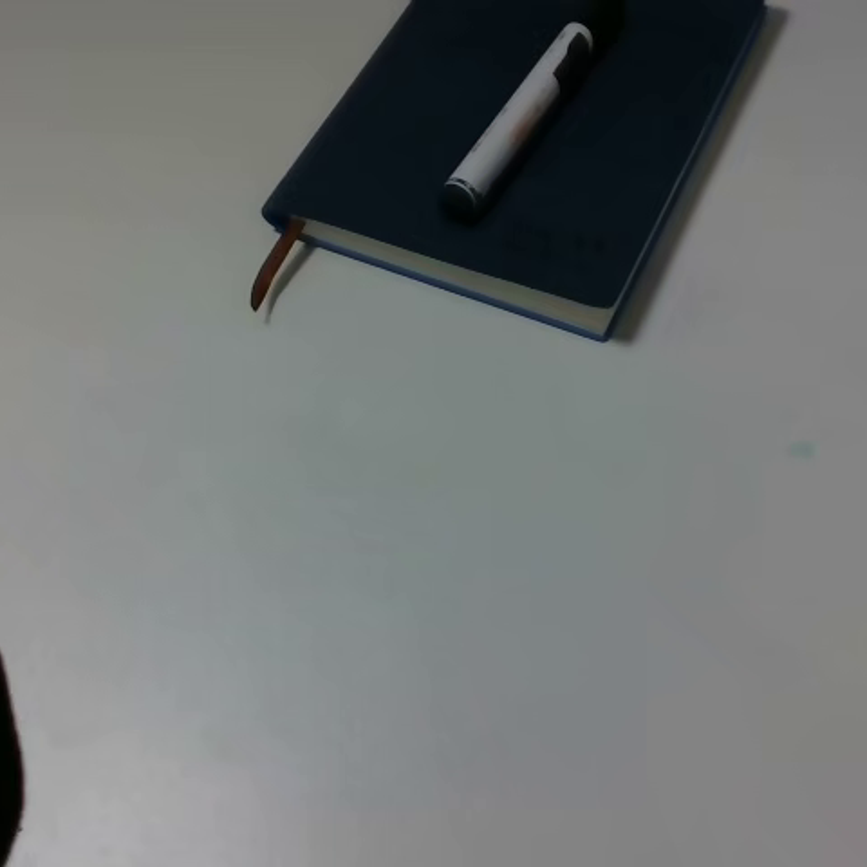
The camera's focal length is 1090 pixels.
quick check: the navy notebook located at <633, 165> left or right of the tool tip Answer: Right.
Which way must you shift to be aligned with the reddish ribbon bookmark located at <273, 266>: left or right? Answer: Left.
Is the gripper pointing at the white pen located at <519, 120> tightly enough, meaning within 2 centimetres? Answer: No.
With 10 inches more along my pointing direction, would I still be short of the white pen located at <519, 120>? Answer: Yes.
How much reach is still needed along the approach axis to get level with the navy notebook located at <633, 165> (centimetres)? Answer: 34.5 centimetres.
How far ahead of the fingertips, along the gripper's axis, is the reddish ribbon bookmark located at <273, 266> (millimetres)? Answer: 323 millimetres.
